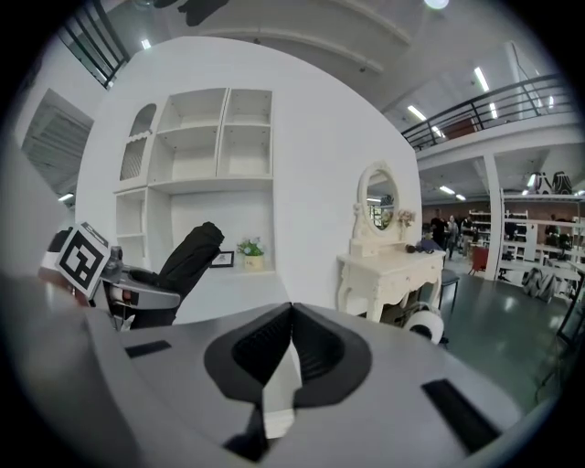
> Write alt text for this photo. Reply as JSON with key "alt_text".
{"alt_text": "Fisheye view past black gripper fingers towards white shelves, a potted plant and a white vanity table with an oval mirror in a large indoor space"}
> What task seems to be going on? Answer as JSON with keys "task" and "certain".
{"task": "unclear; a gripper with nothing evident in its grasp is facing a white desk with shelves", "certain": false}
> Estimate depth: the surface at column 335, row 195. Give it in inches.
about 40.6 in
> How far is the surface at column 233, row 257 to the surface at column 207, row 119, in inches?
about 39.7 in
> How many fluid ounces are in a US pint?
16 US fluid ounces
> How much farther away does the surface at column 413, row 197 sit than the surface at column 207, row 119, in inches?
about 25.2 in
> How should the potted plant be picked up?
Gently, by the pot, kept upright
